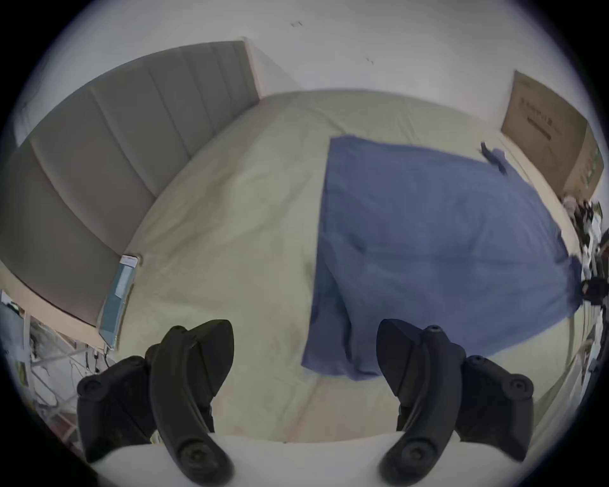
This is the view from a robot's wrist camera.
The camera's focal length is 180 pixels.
Question: Say the depth of the surface at 365,325. Use cm.
Answer: 14.4

Question: How far from the camera would you say the surface at 191,225 is in cm?
Answer: 24.5

Question: Depth reading at the surface at 252,361 in cm?
Answer: 13.8

Question: what depth is the surface at 339,327 at
Use cm.
Answer: 14.7

